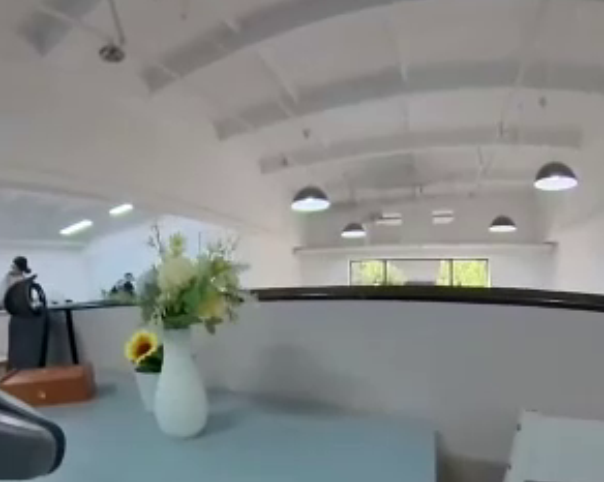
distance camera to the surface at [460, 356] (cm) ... 58
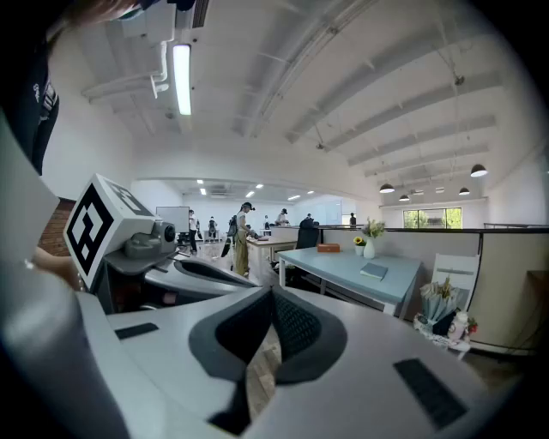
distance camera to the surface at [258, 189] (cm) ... 552
